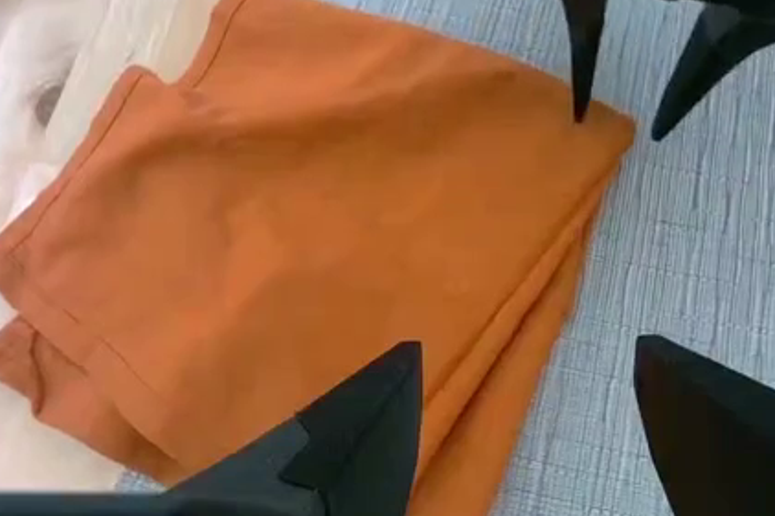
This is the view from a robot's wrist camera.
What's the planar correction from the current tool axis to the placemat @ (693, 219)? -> 9.6 centimeters to the right, 2.6 centimeters down
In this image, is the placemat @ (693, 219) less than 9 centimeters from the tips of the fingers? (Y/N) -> N
